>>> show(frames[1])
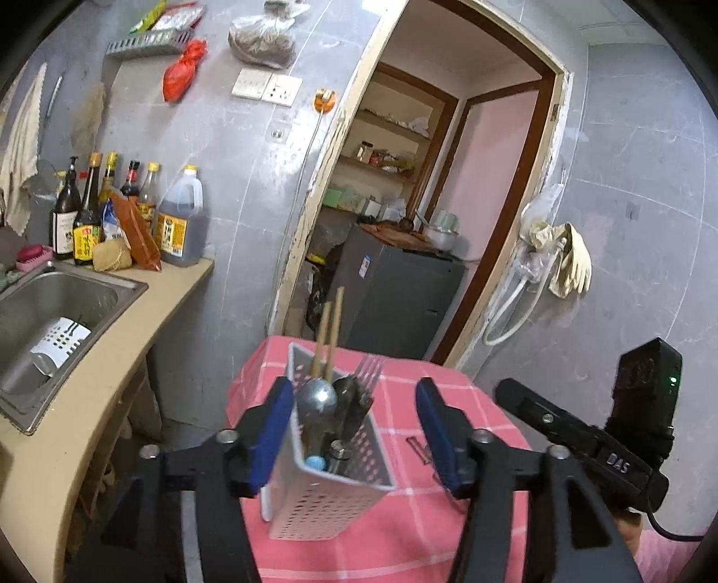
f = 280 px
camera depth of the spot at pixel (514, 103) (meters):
1.026
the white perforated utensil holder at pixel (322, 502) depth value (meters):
0.150
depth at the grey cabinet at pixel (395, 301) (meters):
1.288
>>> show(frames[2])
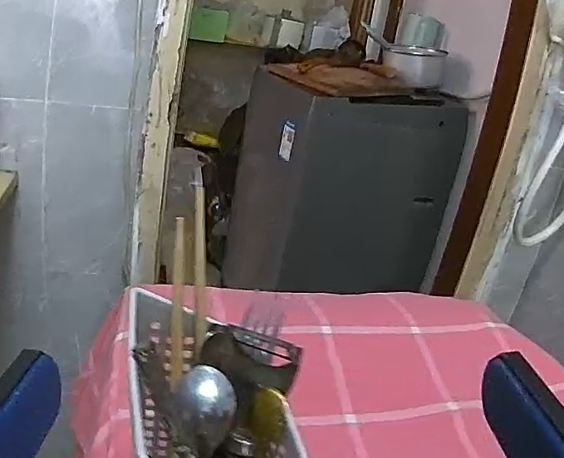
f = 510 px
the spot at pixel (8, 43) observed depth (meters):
0.653
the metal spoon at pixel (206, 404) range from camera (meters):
0.246
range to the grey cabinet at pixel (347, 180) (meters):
1.296
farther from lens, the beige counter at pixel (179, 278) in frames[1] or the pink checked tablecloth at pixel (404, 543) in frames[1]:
beige counter
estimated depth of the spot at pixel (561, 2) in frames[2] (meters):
0.803
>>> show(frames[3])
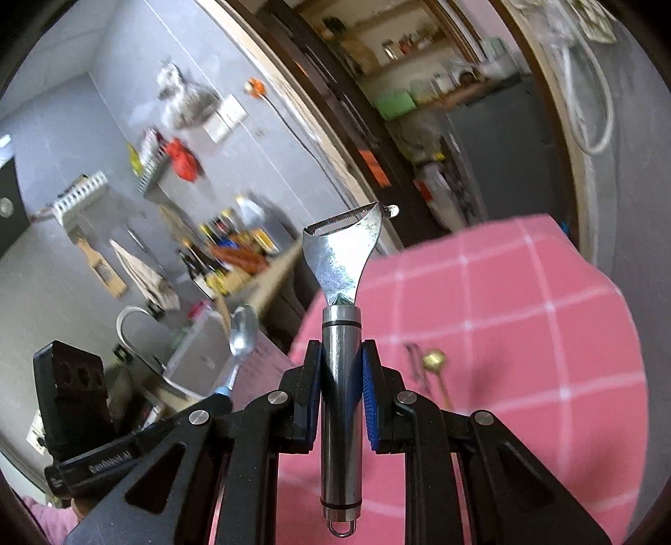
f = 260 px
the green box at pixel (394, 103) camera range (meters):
1.386
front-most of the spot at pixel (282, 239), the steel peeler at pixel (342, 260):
steel peeler at pixel (342, 260)
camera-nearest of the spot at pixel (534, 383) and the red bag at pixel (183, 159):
spot at pixel (534, 383)
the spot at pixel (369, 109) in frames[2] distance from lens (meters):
1.233
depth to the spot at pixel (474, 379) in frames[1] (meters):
1.088
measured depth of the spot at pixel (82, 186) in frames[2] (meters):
0.782
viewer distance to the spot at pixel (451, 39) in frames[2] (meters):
1.484
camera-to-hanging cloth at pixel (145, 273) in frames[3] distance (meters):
0.763
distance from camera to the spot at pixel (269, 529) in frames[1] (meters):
0.184
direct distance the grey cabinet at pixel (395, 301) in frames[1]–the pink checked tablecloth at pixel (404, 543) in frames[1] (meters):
1.117
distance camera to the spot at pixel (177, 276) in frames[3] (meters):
0.951
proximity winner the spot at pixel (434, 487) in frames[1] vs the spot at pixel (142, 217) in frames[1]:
spot at pixel (434, 487) in frames[1]
